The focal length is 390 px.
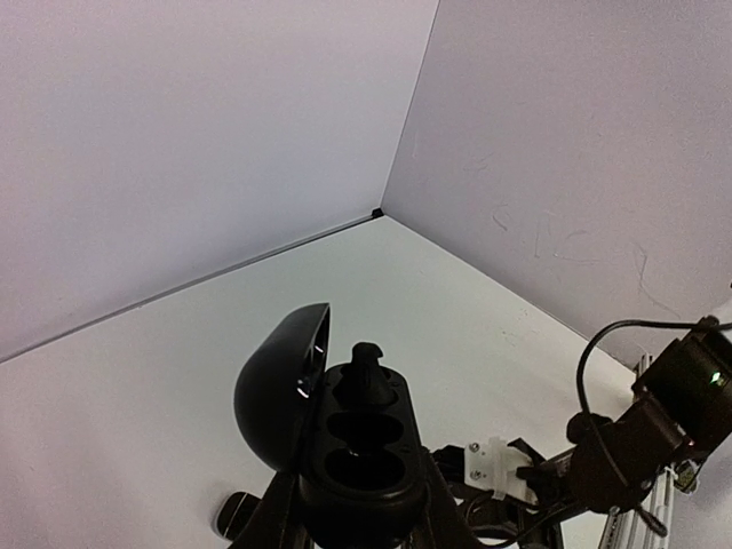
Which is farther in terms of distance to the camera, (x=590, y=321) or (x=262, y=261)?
(x=590, y=321)

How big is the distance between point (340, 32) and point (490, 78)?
0.345 meters

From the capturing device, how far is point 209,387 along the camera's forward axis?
1.470 feet

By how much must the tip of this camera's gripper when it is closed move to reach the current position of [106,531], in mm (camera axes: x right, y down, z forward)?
(-240, 203, 171)

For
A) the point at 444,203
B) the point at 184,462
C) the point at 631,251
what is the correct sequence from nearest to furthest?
1. the point at 184,462
2. the point at 631,251
3. the point at 444,203

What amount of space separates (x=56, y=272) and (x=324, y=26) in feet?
1.778

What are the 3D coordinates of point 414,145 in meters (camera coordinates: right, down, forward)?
(0.143, -0.292, 0.899)

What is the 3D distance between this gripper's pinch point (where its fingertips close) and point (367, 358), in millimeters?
31

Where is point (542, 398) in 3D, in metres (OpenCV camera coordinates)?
(0.302, 0.210, 0.554)

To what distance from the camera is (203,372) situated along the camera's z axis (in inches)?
18.26

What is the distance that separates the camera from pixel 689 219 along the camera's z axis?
0.555 meters

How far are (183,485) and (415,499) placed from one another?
37.8cm

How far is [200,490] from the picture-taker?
0.336 metres

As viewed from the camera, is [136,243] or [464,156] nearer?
[136,243]

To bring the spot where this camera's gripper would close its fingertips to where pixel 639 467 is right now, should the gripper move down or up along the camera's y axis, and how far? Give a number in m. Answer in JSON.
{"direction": "down", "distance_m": 0.058}

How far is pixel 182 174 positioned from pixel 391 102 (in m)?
0.499

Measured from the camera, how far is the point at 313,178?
0.746 metres

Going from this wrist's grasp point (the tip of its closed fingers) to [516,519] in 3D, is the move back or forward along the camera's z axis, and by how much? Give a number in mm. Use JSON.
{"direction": "forward", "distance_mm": 142}

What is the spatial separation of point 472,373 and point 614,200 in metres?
0.451

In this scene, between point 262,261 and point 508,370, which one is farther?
point 262,261

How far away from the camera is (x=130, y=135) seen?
0.411 meters

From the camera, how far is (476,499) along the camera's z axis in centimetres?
24.0

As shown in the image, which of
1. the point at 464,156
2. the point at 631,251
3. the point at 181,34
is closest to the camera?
the point at 181,34

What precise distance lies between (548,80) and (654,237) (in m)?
0.378

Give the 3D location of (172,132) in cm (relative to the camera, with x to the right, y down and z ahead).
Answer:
(-24.1, -17.9, 45.6)

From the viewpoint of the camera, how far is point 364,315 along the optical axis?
2.089 feet

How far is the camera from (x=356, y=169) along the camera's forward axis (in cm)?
84.0
